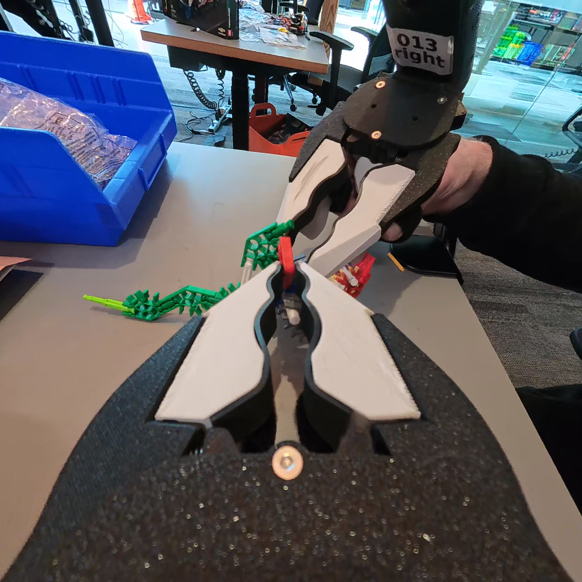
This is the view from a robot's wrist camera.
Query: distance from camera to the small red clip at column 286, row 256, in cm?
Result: about 14.5 cm
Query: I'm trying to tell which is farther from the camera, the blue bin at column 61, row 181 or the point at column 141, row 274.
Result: the point at column 141, row 274
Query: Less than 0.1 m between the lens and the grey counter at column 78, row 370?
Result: no
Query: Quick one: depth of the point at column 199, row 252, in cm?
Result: about 25.6 cm
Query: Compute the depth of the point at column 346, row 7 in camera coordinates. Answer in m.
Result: about 4.204 m
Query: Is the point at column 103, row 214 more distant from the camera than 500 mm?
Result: no
